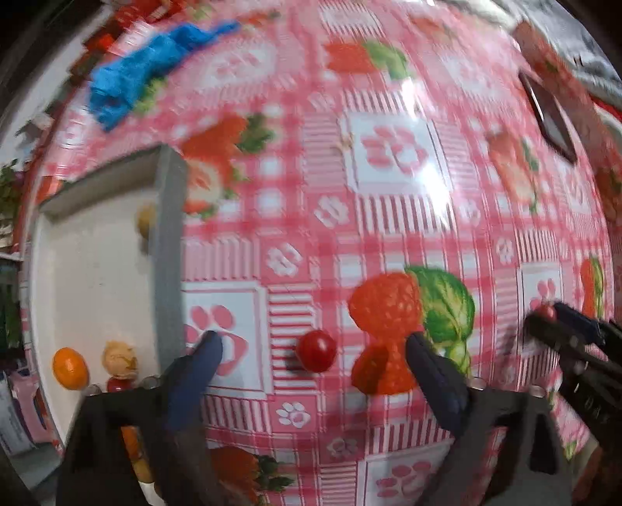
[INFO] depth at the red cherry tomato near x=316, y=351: 11.4 cm
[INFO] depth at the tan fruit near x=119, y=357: 11.3 cm
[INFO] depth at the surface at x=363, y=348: 13.1 cm
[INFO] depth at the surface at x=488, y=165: 14.5 cm
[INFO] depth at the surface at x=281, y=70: 16.2 cm
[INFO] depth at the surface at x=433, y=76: 16.0 cm
